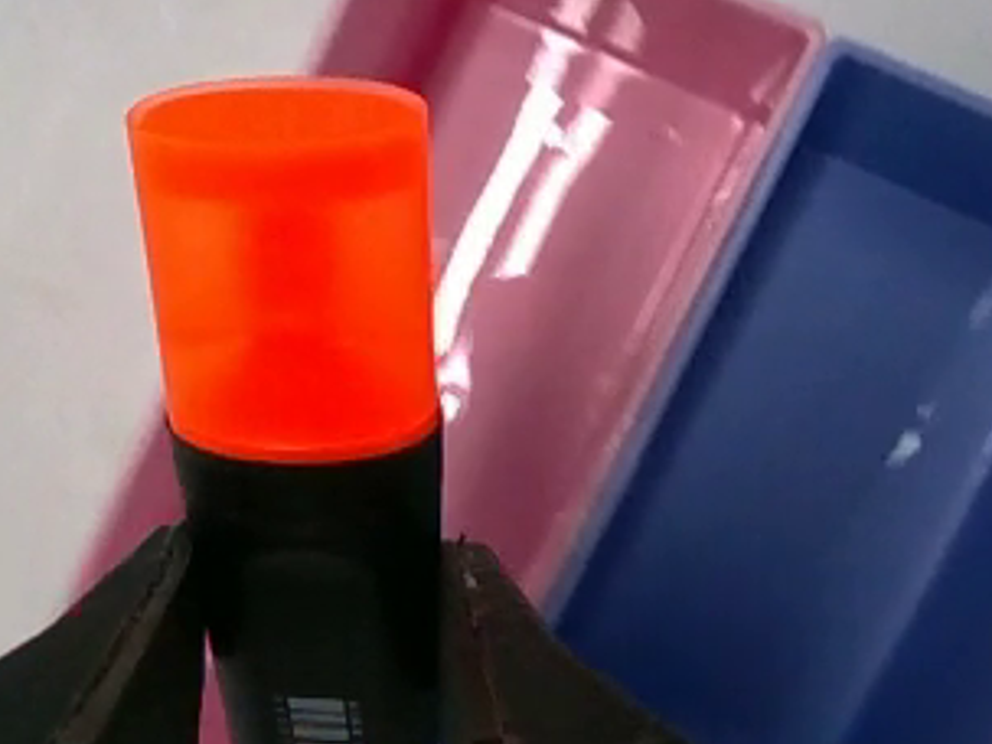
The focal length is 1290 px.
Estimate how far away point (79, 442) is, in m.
0.30
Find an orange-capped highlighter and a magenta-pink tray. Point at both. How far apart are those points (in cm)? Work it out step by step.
Orange-capped highlighter: at (282, 187), depth ≈ 10.9 cm
Magenta-pink tray: at (608, 89), depth ≈ 26.9 cm
Offset across the image ≈ 7.6 cm
Depth offset = 26.9 - 10.9 = 16.0 cm
Distance = √(offset across the image² + depth offset²) = √(7.6² + 16.0²) = 17.7 cm
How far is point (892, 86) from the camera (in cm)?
20.2
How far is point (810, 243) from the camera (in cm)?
26.2
